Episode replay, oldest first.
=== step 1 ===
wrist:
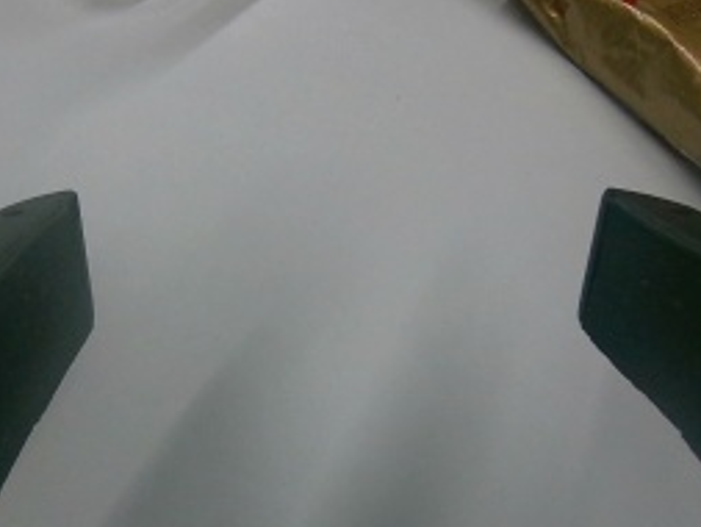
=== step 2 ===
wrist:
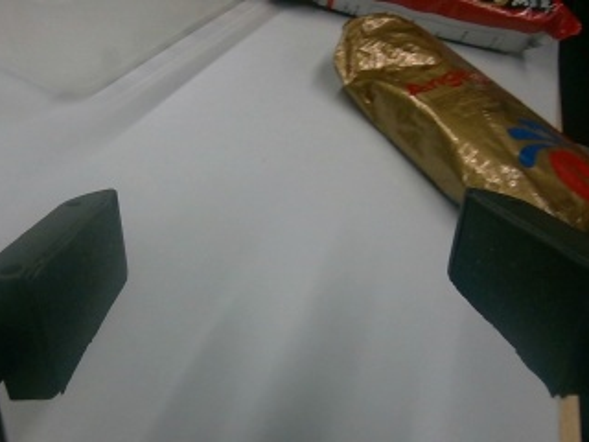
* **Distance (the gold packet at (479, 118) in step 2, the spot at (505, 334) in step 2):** 14.6 cm.
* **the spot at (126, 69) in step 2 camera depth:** 21.7 cm.
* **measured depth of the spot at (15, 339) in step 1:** 7.4 cm.
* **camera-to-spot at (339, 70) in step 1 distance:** 20.2 cm.
